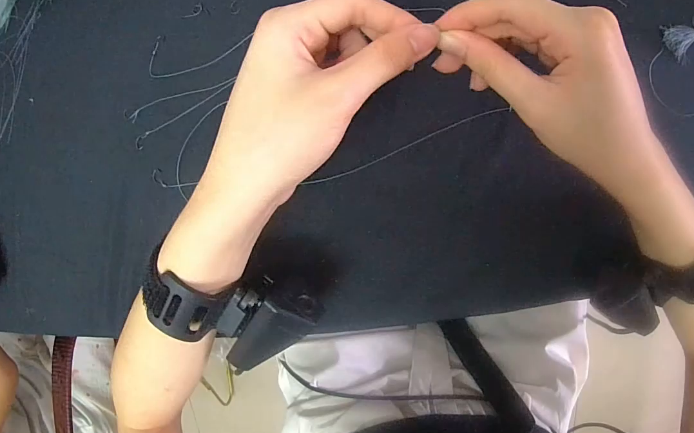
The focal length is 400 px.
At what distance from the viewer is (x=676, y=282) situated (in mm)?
170

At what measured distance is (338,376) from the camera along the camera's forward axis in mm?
423

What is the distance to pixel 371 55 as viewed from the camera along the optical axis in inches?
5.77

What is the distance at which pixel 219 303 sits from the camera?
194 mm

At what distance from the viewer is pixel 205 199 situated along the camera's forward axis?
0.510 ft

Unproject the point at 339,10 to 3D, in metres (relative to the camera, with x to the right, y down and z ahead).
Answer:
(-0.006, -0.087, 0.152)

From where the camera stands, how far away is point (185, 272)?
17.0 cm

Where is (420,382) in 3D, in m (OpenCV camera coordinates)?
(0.080, 0.190, 0.417)

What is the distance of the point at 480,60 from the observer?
15.5 centimetres

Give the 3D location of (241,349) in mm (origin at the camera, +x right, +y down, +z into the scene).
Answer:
(-62, 75, 213)

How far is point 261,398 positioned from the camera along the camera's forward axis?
1.028m

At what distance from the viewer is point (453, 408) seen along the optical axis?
38.5 cm
